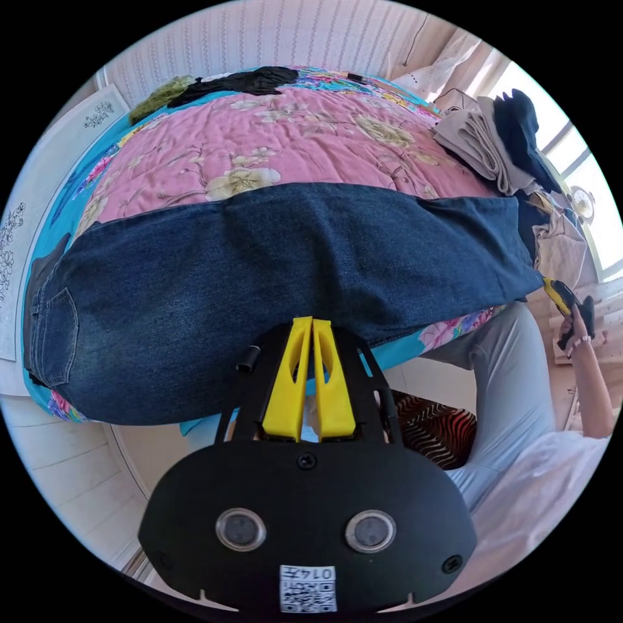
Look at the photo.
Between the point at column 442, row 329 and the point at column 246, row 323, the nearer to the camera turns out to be the point at column 246, row 323.
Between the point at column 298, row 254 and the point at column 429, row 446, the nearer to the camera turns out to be the point at column 298, row 254.
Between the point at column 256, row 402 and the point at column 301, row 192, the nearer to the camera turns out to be the point at column 256, row 402.
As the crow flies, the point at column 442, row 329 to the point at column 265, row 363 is 28.2 cm.
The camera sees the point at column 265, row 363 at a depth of 8.6 cm.
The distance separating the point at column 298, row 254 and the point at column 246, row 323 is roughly 8.1 cm.
